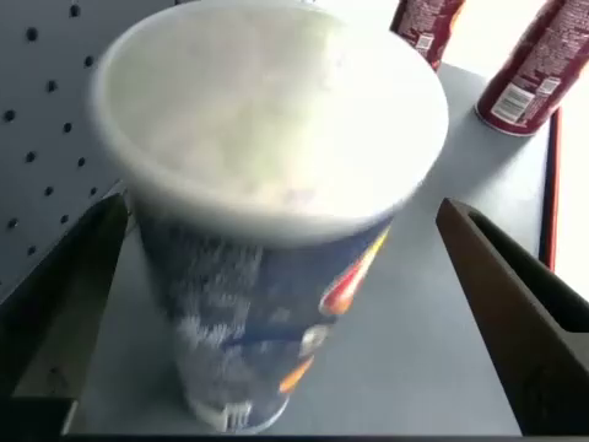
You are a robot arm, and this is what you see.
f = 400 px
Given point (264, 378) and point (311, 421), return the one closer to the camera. Point (264, 378), it seems.
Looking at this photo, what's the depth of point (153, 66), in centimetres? Estimated at 7.9 cm.
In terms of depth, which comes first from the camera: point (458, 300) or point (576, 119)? Should be point (458, 300).
